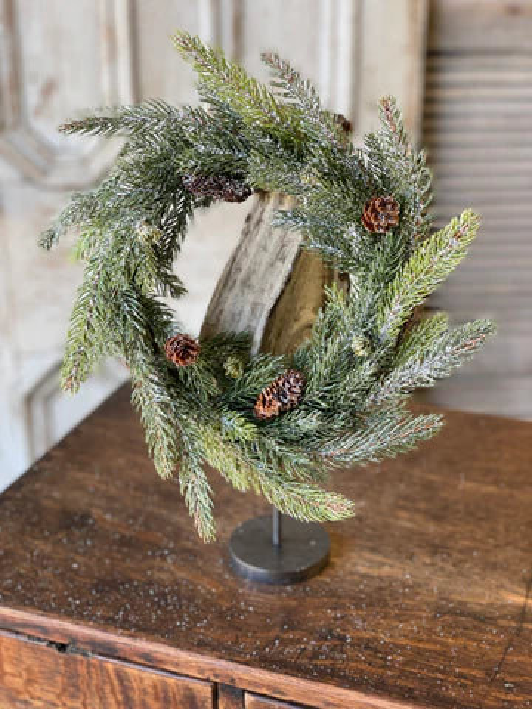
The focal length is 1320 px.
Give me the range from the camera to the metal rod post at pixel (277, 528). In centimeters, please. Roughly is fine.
110
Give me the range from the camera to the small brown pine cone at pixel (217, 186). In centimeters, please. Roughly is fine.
98
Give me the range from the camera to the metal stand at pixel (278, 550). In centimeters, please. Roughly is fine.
110
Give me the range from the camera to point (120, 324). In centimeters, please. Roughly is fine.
96
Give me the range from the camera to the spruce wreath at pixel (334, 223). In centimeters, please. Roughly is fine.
95
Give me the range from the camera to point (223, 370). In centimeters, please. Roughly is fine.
100
